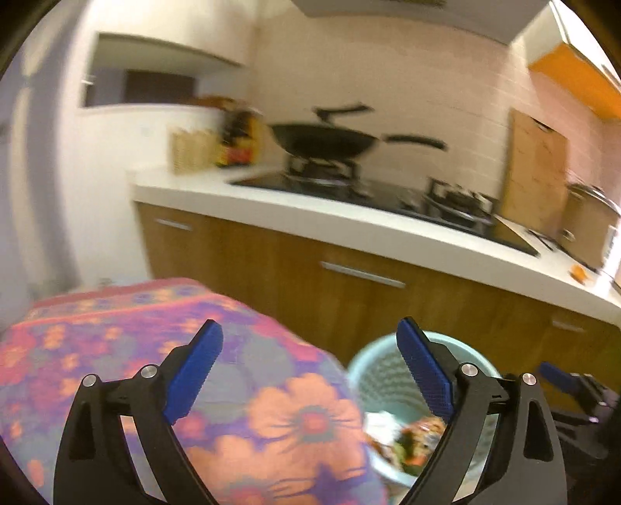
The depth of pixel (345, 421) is 18 cm.
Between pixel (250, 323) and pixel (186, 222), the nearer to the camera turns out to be pixel (250, 323).
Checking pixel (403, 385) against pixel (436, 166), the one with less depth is pixel (403, 385).
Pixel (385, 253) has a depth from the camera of 37 cm.
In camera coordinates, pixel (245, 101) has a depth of 84 cm.
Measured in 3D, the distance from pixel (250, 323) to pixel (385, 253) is 23 cm.
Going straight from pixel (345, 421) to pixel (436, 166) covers 88 cm.
